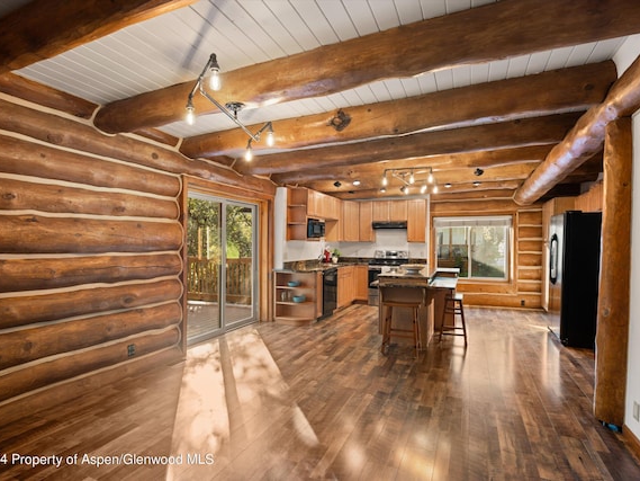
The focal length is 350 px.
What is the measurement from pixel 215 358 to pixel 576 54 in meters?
4.65

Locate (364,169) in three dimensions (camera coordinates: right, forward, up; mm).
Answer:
(738, 5769, 1159)

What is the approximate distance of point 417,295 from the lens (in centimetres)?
490

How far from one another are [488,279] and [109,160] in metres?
8.04

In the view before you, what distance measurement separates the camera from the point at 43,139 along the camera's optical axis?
310cm

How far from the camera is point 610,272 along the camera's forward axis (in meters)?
2.70

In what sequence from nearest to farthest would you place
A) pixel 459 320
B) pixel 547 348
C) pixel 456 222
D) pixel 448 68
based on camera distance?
pixel 448 68 → pixel 547 348 → pixel 459 320 → pixel 456 222

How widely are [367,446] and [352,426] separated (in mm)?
288

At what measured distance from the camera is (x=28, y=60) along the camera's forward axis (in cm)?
224

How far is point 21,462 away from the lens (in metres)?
2.38

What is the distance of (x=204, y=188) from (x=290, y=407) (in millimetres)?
3230

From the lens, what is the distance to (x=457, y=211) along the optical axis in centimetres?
853

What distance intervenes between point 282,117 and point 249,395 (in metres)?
2.83

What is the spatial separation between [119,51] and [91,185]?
5.06ft

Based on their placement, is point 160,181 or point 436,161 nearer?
point 160,181

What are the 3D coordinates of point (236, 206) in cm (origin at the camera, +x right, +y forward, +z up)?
(-142, 606, 58)

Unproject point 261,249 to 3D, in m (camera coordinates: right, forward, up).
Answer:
(-1.07, 6.48, -0.17)

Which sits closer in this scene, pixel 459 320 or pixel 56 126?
pixel 56 126

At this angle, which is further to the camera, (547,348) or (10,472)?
(547,348)

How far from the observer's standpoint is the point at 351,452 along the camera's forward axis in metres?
2.43

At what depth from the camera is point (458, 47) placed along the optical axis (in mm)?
2074

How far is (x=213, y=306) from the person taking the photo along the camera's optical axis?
5.75 meters

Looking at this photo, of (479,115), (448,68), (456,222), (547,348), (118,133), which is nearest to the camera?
(448,68)
